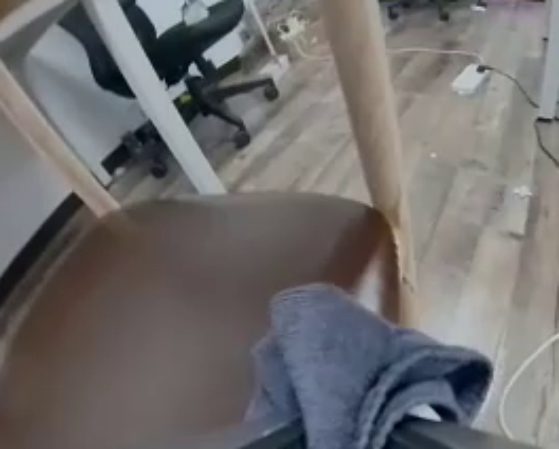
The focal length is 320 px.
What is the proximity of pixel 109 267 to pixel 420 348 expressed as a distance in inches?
11.24

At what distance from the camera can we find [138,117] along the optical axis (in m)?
1.660

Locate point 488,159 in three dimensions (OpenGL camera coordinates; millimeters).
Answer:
(560, 192, -755)

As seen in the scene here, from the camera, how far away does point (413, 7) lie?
202.8cm

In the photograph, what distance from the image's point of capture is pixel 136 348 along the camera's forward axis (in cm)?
20.9

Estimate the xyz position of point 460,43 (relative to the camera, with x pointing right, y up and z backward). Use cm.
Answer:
(86.0, 94.6, -135.0)

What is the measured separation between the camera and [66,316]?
271mm

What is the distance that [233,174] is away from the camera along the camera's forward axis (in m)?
1.147

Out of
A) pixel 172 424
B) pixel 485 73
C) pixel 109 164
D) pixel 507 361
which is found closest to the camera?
pixel 172 424

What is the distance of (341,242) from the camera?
0.202m

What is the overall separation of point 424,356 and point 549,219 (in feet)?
2.423

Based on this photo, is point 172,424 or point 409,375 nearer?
point 409,375

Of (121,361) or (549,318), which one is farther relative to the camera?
(549,318)

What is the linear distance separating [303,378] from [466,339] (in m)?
0.532

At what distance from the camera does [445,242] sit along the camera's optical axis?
25.01 inches

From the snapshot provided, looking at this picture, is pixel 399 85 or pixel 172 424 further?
pixel 399 85

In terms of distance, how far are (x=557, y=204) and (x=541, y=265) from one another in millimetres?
200

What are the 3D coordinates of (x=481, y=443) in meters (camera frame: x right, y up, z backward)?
(0.050, -0.056, -0.060)

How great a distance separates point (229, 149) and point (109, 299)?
3.606 feet

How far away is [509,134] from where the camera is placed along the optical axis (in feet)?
2.604

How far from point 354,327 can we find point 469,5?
2659 mm

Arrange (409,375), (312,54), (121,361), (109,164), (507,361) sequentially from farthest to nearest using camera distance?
(312,54)
(109,164)
(507,361)
(121,361)
(409,375)

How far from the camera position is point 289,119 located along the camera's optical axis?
4.237 feet
